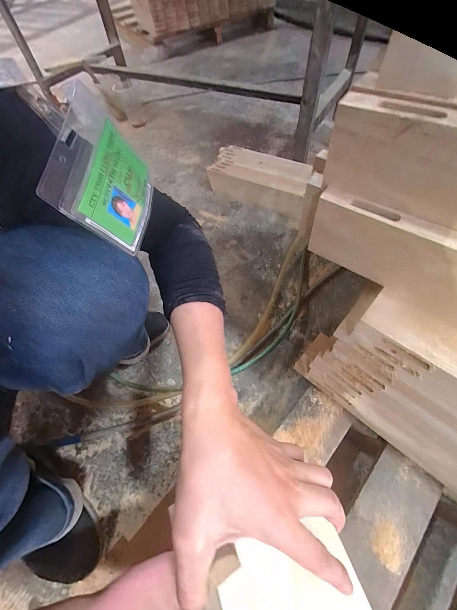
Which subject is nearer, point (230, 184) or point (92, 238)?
point (92, 238)

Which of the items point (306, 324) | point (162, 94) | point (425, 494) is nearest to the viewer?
point (425, 494)

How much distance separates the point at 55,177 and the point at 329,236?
9.58 inches

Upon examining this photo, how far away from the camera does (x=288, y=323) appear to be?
1.999 ft

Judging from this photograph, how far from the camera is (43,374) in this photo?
208 millimetres

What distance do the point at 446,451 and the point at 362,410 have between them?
0.093m

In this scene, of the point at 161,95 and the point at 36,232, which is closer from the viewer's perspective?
the point at 36,232

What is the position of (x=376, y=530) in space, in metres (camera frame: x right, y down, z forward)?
(0.184, 0.279, 0.321)

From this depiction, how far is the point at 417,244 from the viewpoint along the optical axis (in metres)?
0.221

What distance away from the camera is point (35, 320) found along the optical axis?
0.564 ft

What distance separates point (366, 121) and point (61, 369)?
30.2 cm

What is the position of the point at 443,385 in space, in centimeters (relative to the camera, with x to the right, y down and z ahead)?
(20.3, 7.6, 24.4)

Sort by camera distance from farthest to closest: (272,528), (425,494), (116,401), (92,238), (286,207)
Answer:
(286,207), (116,401), (425,494), (92,238), (272,528)

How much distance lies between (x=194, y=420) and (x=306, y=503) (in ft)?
0.347

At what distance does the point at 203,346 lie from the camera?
0.688 feet

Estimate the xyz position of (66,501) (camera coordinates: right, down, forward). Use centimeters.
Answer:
(-19.9, 24.1, 31.8)

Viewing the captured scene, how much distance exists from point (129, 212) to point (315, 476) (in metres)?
0.267

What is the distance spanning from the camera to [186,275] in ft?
0.822

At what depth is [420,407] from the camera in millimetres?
287

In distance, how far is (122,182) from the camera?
0.687 feet

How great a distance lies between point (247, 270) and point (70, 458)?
560mm

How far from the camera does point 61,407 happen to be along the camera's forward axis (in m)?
0.527

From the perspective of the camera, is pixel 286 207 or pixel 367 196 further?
pixel 286 207
